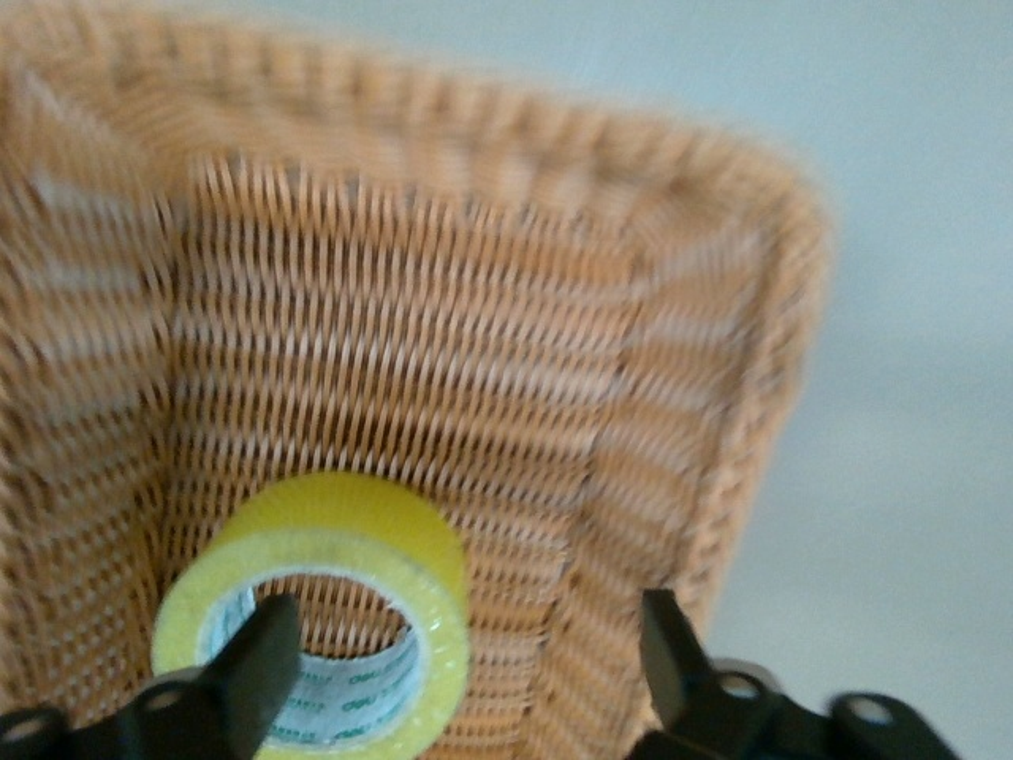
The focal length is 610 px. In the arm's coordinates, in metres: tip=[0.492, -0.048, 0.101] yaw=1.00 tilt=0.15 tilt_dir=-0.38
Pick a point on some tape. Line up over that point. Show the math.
Tape: at (364, 529)
Spot straight below the gripper: (474, 468)
Offset right in the image ≈ -0.036 m
Offset up in the image ≈ -0.001 m
Image right, in the arm's axes = (cos(yaw), sin(yaw)) = (cos(1.00), sin(1.00)) = (0.540, 0.841)
Image up, in the arm's axes = (-sin(yaw), cos(yaw)) = (-0.841, 0.540)
Move = offset right × image right + offset up × image up = -0.036 × (0.540, 0.841) + (-0.001) × (-0.841, 0.540) = (-0.019, -0.031) m
Goal = tip + move = (0.492, -0.048) + (-0.019, -0.031) = (0.473, -0.079) m
Distance to move = √((-0.019)² + (-0.031)²) = 0.036 m
Lined up before moving (within 0.02 m)? 0.036 ≥ 0.02, so no
